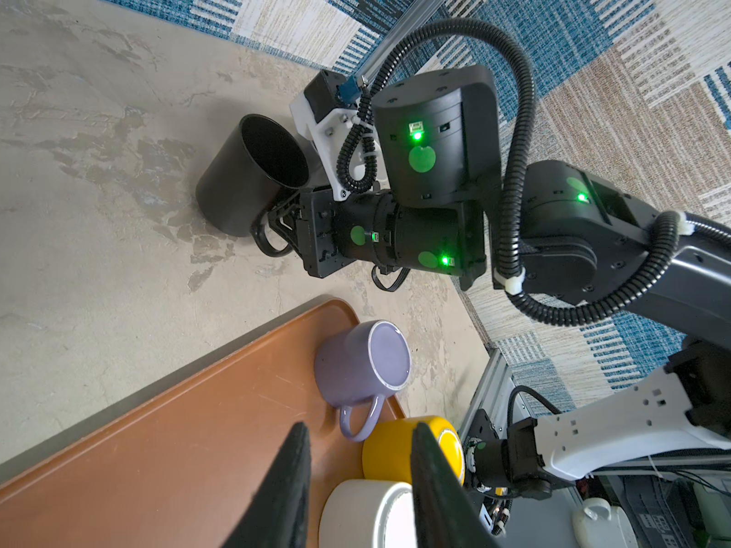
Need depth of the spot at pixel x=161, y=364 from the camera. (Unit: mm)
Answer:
274 mm
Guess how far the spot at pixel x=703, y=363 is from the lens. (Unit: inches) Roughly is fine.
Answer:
11 in
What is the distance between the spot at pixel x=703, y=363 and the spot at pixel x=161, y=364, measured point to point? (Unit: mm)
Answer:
485 mm
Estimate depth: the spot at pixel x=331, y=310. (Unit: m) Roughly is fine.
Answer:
0.43 m
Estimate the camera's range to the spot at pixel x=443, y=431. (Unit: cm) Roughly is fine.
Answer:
34 cm
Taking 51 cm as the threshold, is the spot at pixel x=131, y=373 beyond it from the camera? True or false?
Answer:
False
